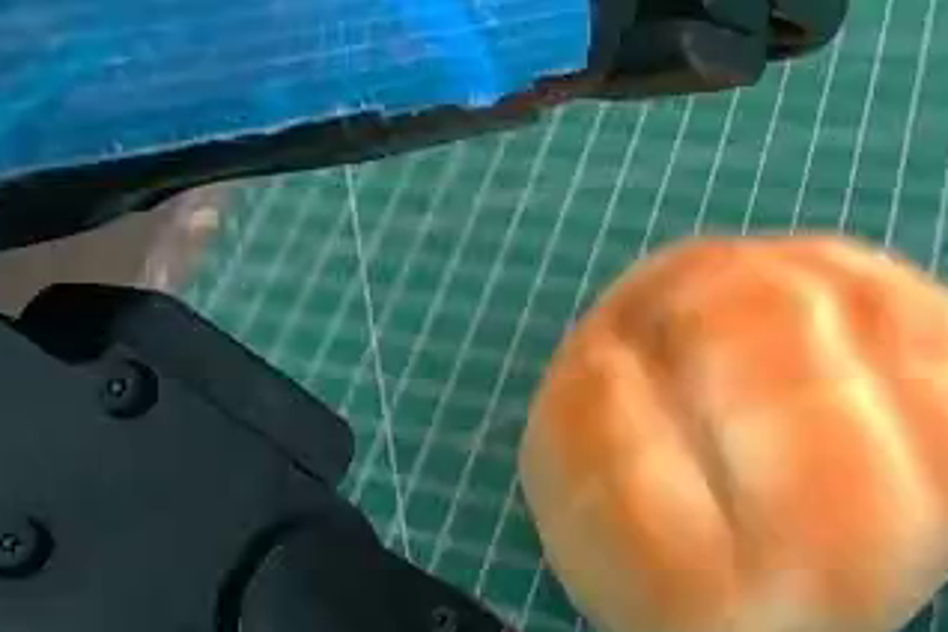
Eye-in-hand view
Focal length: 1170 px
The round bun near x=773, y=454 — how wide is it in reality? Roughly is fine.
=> It measures about 7 centimeters.
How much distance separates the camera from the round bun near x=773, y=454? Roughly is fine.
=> Looks like 17 centimeters.
